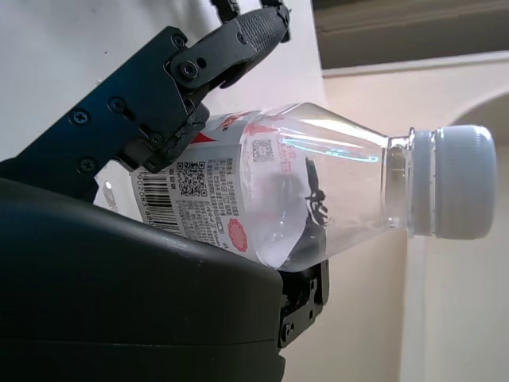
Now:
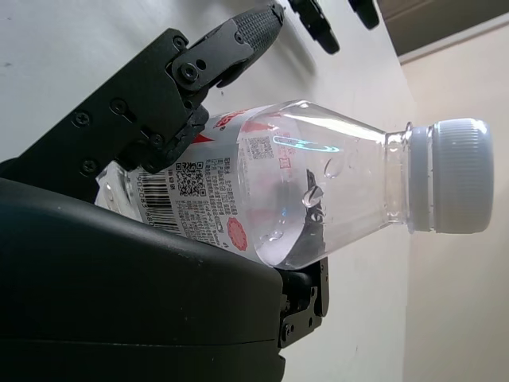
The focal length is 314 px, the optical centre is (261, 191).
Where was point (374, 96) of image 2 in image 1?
[288, 99]
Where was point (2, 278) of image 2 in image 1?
on the gripper
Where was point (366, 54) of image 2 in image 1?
[289, 58]
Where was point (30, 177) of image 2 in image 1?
on the gripper
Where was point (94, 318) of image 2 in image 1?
on the gripper
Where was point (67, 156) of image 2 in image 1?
on the gripper
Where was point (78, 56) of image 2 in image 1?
out of view
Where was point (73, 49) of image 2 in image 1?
out of view
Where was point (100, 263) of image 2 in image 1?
on the gripper
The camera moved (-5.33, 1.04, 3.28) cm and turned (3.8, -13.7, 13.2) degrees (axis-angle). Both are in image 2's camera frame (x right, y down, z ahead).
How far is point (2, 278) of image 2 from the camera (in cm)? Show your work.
Match in image 1: it moves with the camera, so can't triangulate
Estimated depth ≈ 4.5 cm
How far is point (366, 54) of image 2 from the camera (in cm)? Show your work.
Match in image 1: (289, 58)
Lens distortion: small
With the camera's turn undone = (289, 58) rotated by (-3.8, 13.7, -13.2) degrees = (335, 66)
Parallax in x = 335 - 366 = -31 px
Pixels from centre = 335 - 261 = 74 px
Depth = (focal length × move right - pixels from centre × move ahead) / parallax = (314 × (-5.33) - 74 × 3.28) / (-31) = (-1673.62 - 242.72) / (-31) = -1916.34 / (-31) = 61.8 cm
